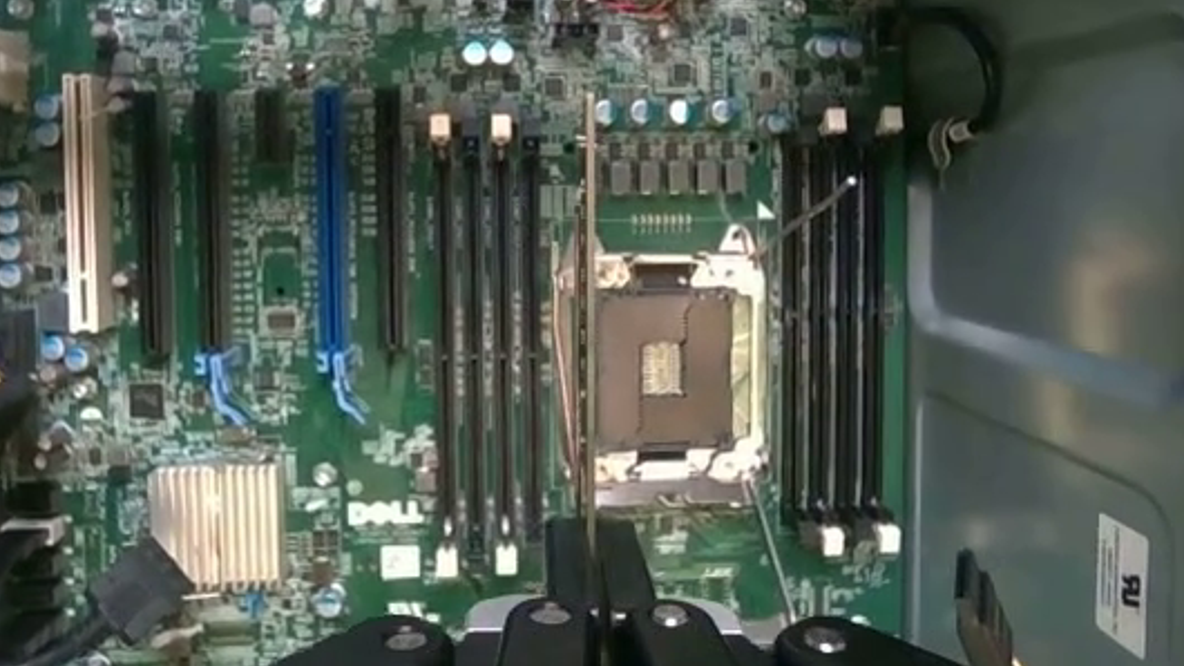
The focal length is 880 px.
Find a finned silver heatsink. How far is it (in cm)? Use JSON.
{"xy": [217, 512], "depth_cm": 30.8}
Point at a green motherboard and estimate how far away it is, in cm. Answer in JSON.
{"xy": [474, 92], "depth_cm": 31.5}
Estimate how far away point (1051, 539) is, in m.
0.246
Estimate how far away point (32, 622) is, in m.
0.302
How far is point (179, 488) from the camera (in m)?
0.306
